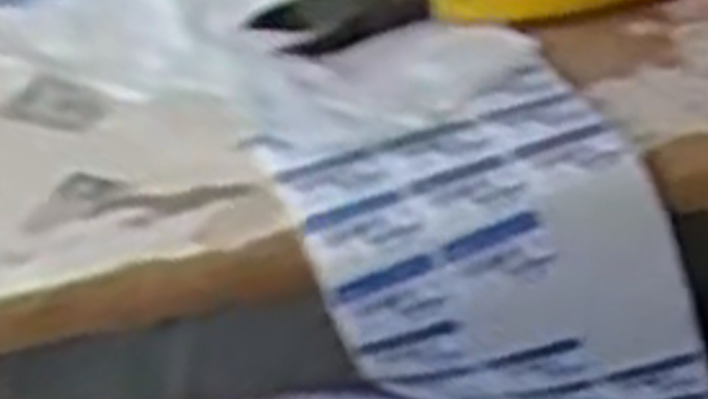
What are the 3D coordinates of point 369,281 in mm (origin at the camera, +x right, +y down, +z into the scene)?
(5, 25, 540)

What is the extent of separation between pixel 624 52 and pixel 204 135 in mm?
145

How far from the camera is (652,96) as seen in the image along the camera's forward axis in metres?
0.59

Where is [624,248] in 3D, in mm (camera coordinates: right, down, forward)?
(83, 15, 545)

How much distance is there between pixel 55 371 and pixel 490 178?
0.471 ft

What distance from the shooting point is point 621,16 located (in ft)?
2.03

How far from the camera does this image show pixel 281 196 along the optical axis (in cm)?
55.6

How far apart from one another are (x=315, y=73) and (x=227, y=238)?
0.09 metres

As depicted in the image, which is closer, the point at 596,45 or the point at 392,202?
the point at 392,202

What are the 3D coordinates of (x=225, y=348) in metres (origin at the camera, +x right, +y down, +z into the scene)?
(-0.039, 0.046, 0.550)

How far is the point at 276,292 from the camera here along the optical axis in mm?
537

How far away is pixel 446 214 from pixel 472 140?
0.108 feet

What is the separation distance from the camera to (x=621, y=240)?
544 millimetres

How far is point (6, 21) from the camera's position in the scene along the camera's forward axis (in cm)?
67.2

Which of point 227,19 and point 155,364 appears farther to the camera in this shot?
point 227,19

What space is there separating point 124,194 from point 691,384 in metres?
0.20

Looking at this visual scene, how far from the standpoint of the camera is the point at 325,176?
56.0 cm

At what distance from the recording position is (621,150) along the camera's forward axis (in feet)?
1.82

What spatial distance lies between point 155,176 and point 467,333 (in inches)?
4.39

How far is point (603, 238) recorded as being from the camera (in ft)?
1.78
